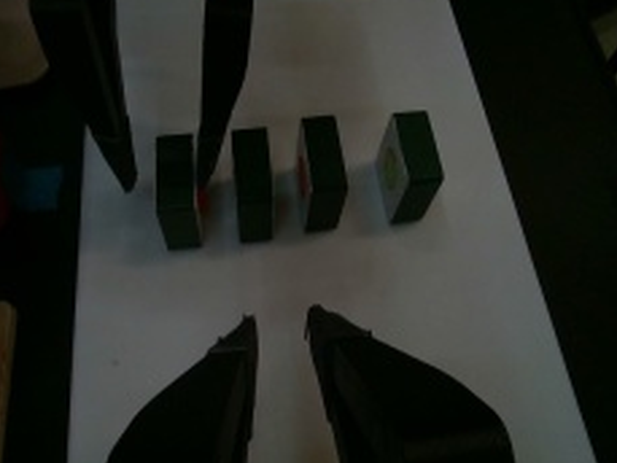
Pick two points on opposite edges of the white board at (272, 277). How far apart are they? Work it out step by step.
True span ≈ 24.7 cm
Endpoints: (79, 277), (534, 277)
Span in pixels = 534 - 79 = 455 px
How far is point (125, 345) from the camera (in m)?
0.210
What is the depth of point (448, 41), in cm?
27.4
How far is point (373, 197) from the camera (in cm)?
23.8
